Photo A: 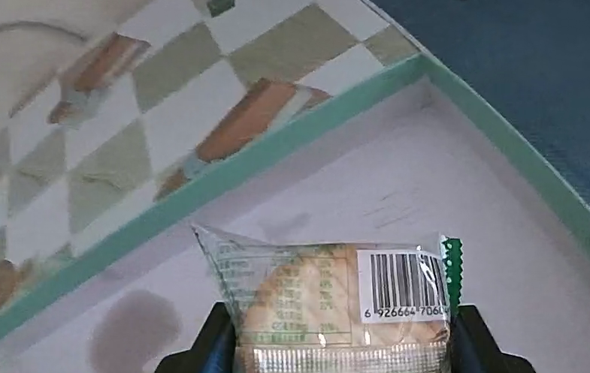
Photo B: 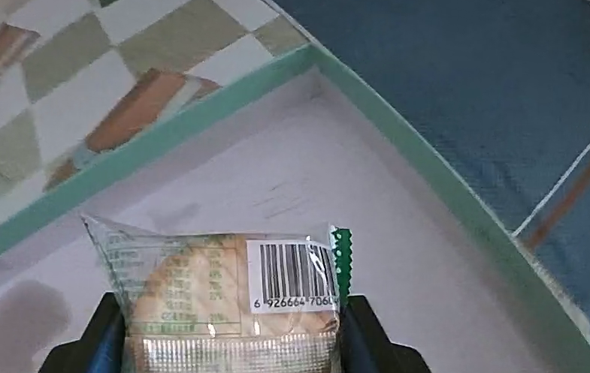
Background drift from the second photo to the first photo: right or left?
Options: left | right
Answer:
right
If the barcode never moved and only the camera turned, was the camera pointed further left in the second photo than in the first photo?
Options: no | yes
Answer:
no
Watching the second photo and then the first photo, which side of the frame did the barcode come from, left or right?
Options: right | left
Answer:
left
